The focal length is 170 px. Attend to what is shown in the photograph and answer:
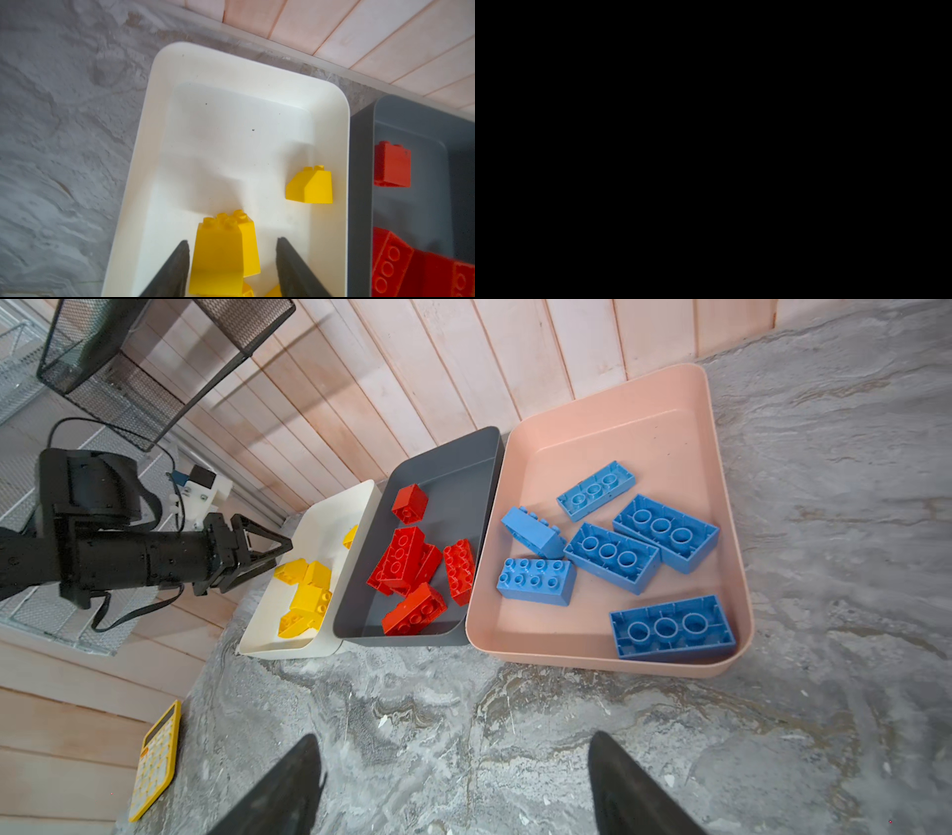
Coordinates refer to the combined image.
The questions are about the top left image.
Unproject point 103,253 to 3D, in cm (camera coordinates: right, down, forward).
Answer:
(-11.3, 8.2, 14.5)

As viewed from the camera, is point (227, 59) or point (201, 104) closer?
point (227, 59)

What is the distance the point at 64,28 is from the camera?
16.6 cm

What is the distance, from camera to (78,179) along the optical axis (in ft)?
0.49

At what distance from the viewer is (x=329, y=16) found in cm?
19.7

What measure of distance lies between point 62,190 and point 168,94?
0.402 ft

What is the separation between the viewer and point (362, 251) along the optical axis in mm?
158

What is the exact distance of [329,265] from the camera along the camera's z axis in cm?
15.5

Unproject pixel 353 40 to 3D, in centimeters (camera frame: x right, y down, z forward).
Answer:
(15.8, -13.7, 21.7)

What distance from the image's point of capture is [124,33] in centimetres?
17.6

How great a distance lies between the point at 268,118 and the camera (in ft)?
0.62

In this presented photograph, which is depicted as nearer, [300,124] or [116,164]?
[116,164]

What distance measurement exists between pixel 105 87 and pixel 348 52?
30.4cm

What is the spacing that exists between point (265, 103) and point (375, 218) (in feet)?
0.61

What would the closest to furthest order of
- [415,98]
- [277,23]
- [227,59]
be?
[227,59]
[277,23]
[415,98]

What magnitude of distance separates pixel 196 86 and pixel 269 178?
12.1cm

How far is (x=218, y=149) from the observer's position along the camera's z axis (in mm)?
175

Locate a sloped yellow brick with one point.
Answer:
(220, 251)
